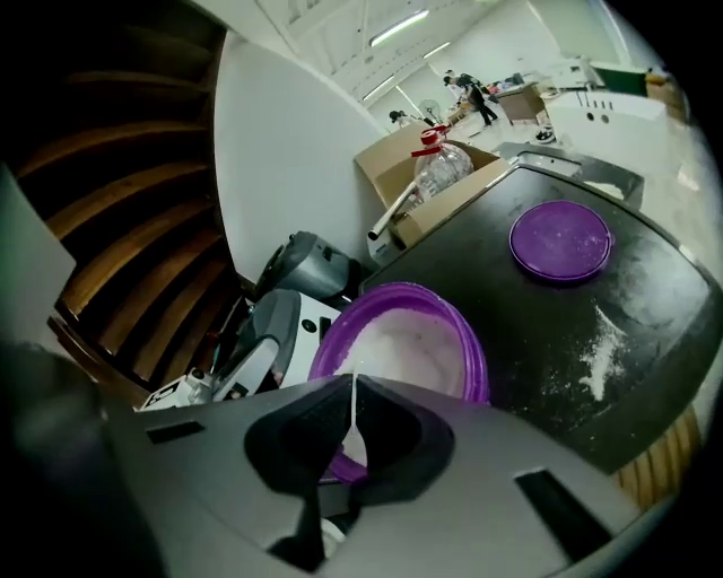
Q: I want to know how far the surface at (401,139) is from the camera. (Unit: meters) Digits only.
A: 0.855
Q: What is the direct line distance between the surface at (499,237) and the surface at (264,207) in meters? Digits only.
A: 1.421
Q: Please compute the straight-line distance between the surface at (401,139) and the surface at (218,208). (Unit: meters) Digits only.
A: 1.421
